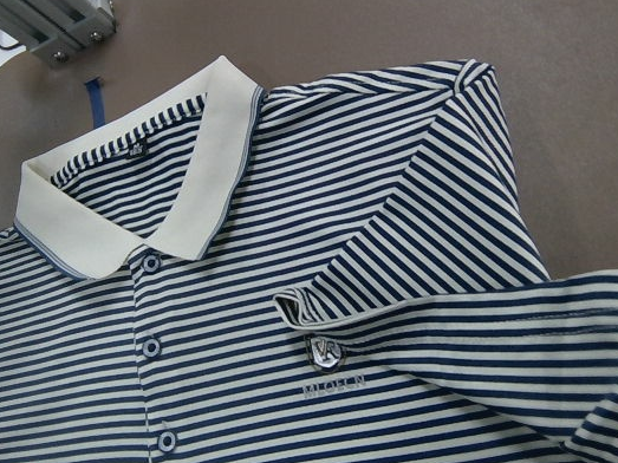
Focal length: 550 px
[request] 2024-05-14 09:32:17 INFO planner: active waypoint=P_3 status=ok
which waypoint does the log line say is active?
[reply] P_3
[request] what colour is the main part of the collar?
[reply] cream / off-white
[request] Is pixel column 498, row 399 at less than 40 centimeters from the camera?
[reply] yep
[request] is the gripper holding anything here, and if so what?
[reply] no gripper fingers visible, can't tell
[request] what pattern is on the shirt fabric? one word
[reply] Stripes
